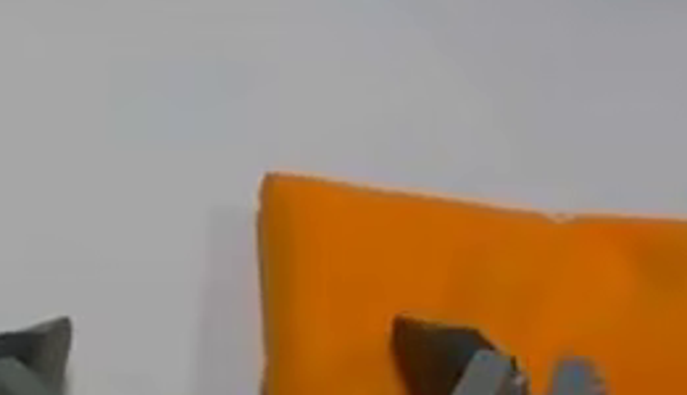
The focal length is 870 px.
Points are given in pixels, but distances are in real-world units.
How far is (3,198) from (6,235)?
18mm

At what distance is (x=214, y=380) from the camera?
9.67 inches

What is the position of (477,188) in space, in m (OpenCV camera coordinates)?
(0.051, -0.004, 0.353)

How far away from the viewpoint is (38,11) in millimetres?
374

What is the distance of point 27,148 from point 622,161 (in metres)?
0.251

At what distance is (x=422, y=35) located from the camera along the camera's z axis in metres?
0.445

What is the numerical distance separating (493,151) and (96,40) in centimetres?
17.6

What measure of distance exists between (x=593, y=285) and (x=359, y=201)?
0.270 ft

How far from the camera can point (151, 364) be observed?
243 mm

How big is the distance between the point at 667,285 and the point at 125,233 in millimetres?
183

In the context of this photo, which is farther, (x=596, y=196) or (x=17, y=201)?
(x=596, y=196)

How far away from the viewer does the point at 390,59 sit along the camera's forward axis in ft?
1.370

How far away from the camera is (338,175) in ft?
1.101

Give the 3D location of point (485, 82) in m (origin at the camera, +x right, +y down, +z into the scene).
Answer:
(0.065, -0.054, 0.423)

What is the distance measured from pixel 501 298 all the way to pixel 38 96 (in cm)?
18.6

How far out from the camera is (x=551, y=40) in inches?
18.82

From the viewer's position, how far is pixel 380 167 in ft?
1.139

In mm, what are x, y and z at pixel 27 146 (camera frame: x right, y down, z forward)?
(-114, -18, 301)

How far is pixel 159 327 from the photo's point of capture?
0.254 m
